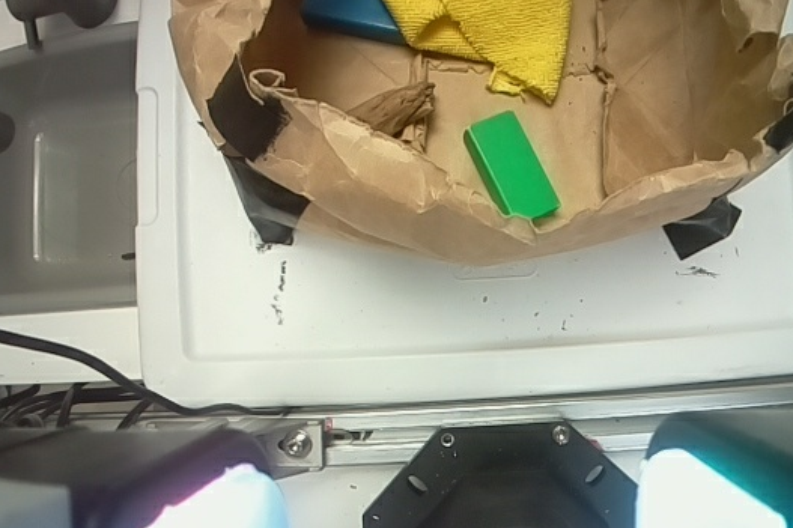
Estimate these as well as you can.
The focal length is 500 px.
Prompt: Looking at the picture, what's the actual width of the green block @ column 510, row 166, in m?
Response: 0.03 meters wide.

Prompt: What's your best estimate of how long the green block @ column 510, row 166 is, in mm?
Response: I'd put the green block @ column 510, row 166 at 62 millimeters.

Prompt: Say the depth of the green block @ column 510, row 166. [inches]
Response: It's roughly 11 inches from the lens.

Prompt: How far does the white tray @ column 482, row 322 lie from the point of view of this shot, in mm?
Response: Estimated at 278 millimeters.

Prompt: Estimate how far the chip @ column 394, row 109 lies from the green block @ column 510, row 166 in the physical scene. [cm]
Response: approx 7 centimeters

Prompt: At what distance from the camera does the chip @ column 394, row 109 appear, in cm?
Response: I'd say 26 centimeters.

